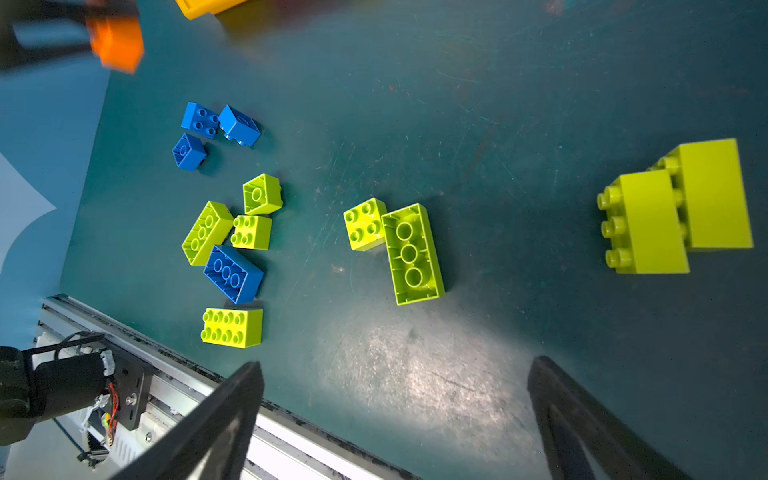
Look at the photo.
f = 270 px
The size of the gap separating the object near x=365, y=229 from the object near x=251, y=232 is 10 cm.
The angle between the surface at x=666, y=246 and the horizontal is 2°.
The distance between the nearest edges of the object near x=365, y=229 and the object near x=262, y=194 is 9 cm.
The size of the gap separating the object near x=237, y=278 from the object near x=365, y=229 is 11 cm.
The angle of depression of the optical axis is 64°.
